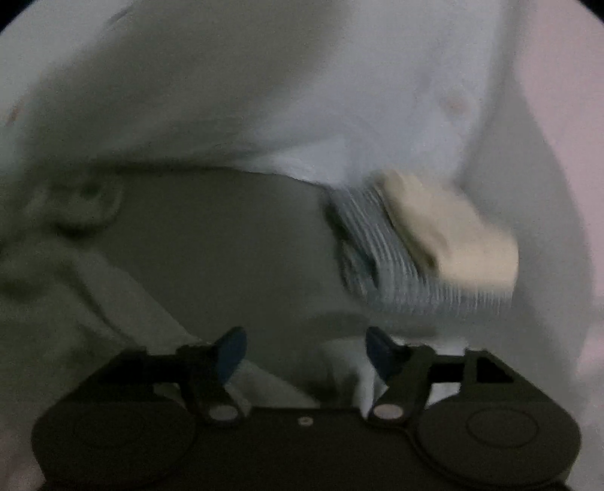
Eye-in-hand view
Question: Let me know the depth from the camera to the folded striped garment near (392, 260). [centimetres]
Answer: It's roughly 26.6 centimetres from the lens.

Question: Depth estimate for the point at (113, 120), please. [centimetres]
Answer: Around 32.6 centimetres.

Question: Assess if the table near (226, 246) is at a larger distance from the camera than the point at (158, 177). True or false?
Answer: false

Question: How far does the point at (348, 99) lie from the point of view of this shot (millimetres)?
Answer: That's 360 millimetres.

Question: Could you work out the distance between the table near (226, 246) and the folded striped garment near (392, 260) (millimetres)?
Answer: Best guess: 177 millimetres.

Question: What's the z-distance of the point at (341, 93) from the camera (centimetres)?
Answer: The camera is 35.4 centimetres from the point at (341, 93).

